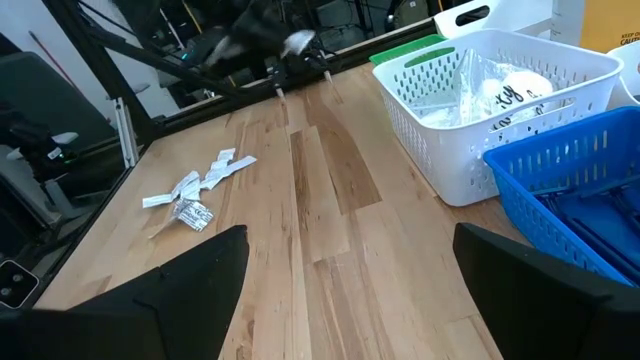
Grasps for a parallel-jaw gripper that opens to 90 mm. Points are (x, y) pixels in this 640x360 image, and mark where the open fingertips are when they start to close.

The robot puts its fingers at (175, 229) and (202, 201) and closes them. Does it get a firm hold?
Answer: Yes

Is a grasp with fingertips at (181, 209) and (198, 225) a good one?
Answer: No

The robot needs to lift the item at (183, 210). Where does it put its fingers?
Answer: [[168, 233], [209, 201]]

